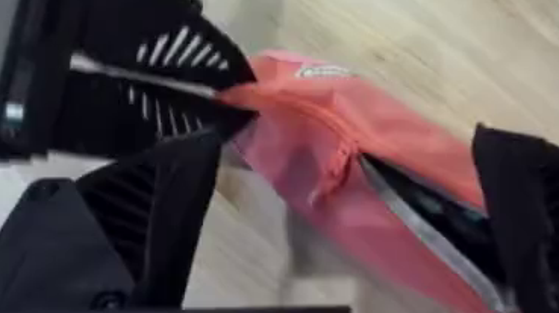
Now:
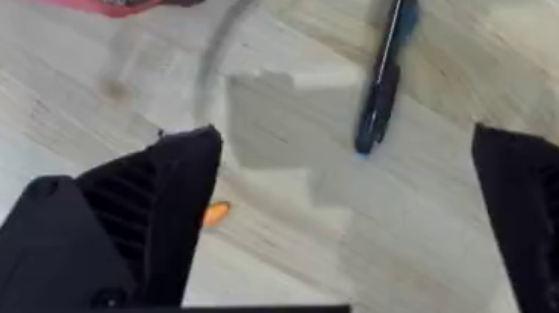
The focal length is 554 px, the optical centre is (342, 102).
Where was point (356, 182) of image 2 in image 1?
out of view
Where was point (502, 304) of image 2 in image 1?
out of view
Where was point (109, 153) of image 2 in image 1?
out of view
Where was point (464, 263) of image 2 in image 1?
out of view
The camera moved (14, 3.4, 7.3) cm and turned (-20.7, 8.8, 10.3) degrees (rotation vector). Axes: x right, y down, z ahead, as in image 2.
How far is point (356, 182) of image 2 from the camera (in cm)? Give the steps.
Same point in image 1: out of view, so can't triangulate
Depth by eye ≈ 33.8 cm
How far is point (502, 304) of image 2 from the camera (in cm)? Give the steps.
Same point in image 1: out of view, so can't triangulate
Depth by eye ≈ 35.8 cm
